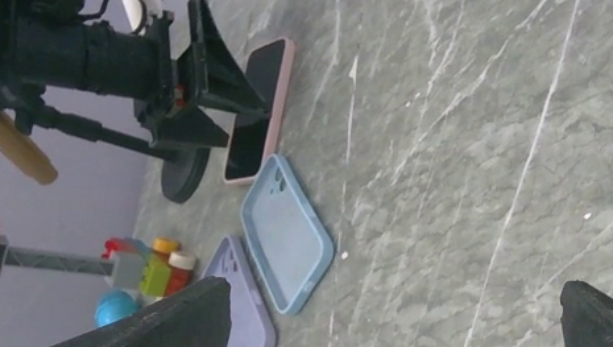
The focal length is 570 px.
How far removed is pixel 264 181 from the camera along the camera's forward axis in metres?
0.569

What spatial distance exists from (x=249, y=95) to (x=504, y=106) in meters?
0.286

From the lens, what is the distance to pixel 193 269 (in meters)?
0.655

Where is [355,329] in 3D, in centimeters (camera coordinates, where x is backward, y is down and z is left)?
(-39.7, 10.9, -3.5)

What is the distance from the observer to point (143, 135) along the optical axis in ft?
3.144

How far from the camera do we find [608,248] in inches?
9.96

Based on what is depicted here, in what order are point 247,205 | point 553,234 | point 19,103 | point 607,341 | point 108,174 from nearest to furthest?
point 607,341 < point 553,234 < point 247,205 < point 19,103 < point 108,174

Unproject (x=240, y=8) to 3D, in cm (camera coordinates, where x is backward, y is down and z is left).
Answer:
(-76.5, -20.6, 7.8)

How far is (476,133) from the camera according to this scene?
35.2 cm

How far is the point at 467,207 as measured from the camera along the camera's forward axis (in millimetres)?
340

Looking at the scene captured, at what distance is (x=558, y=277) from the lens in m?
0.272

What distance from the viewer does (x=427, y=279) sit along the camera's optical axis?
351mm

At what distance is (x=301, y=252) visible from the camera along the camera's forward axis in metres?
0.479

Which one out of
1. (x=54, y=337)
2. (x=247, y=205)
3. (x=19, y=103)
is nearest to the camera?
(x=247, y=205)

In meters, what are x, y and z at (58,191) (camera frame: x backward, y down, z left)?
(-0.872, 0.028, 0.338)

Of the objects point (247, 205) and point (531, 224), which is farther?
point (247, 205)

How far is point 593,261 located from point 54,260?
514 mm

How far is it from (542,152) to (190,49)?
13.41 inches

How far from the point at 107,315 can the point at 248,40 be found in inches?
14.49

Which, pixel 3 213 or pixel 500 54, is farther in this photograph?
pixel 3 213

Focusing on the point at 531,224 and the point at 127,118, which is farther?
the point at 127,118

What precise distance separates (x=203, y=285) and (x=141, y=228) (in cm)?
73.4

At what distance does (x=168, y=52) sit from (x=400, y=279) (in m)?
0.307
